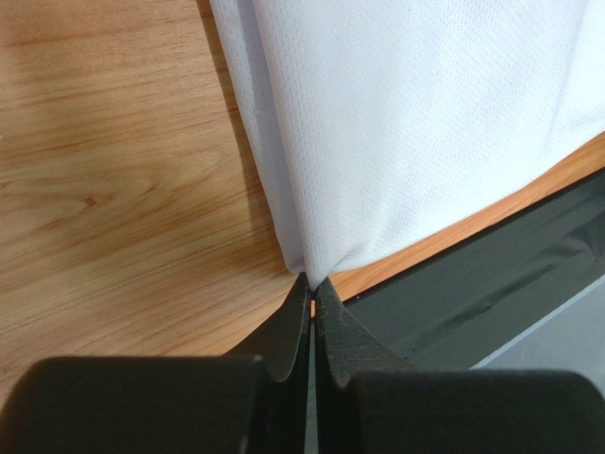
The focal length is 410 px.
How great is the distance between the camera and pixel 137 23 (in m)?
0.091

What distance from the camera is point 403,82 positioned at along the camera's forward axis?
13.0 cm

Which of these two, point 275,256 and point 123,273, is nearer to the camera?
point 123,273

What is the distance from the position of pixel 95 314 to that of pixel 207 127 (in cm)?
6.4

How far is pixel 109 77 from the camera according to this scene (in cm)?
9.4

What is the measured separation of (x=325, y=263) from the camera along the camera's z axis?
0.141 metres

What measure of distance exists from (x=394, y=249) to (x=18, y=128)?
125 millimetres

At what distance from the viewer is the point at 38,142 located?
0.305 feet

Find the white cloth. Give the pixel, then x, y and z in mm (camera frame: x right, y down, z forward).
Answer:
[436,114], at (47, -39, 142)

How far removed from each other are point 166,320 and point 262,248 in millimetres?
39

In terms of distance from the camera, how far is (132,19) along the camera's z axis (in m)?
0.090

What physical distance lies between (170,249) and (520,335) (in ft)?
0.912

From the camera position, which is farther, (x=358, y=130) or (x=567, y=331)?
(x=567, y=331)

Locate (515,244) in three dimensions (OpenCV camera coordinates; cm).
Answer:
(12.2, 1.0, 22.9)

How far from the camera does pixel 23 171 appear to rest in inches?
3.70

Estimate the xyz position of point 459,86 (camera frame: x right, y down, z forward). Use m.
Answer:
(0.055, -0.049, 0.142)

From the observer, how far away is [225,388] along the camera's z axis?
0.105 ft
